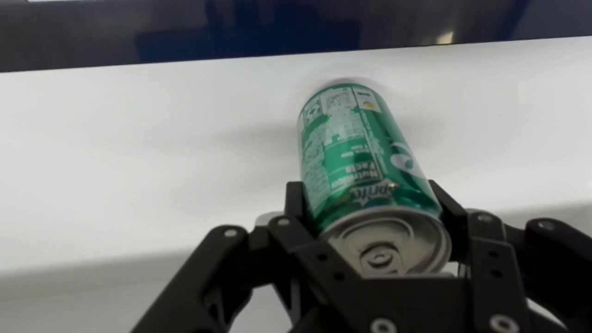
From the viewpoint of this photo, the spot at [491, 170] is 31.7 cm away.
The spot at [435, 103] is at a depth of 23.9 cm.
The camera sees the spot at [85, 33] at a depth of 16.9 cm.
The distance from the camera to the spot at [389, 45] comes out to 19.8 cm.
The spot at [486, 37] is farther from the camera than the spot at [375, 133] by 4.6 cm.
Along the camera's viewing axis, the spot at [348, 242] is 13.1 cm out.
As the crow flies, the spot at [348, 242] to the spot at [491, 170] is 24.8 cm.
